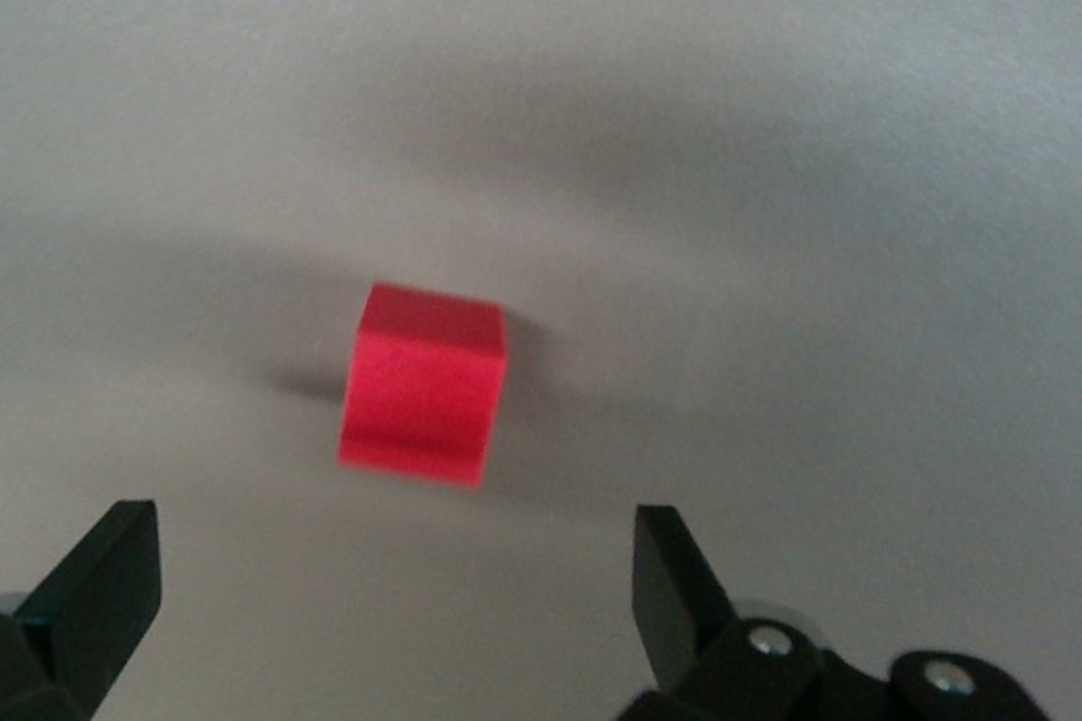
open gripper how much for the small bright red cube? [cm] No need to be exact. Reply in plain English.
Answer: About 3 cm, judging by the image.
